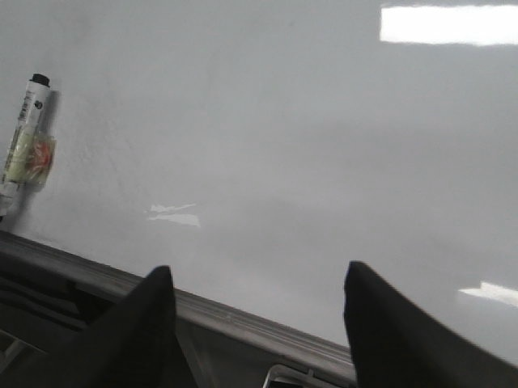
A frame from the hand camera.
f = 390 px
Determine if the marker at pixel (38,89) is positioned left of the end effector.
Yes.
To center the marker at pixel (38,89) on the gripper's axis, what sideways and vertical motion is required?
18.6 centimeters left / 2.8 centimeters up.
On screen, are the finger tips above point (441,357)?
Yes.
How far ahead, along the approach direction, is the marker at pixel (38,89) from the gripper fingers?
Around 24.9 centimeters.
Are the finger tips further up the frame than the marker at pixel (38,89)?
No.
